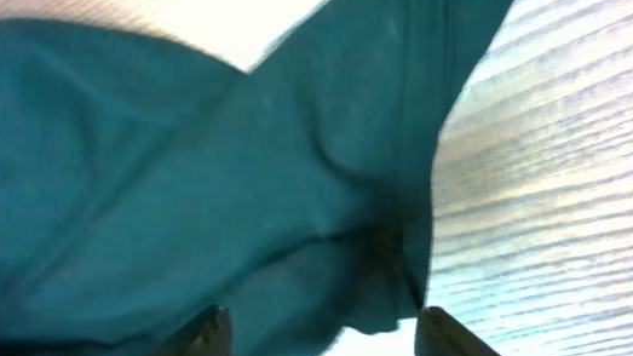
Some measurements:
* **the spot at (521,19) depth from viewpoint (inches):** 7
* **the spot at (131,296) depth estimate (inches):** 10
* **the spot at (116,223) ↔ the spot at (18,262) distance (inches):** 4
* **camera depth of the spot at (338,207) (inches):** 8
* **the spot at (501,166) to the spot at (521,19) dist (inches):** 3
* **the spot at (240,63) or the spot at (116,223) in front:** spot at (240,63)
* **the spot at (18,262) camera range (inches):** 11
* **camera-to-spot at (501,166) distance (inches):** 7
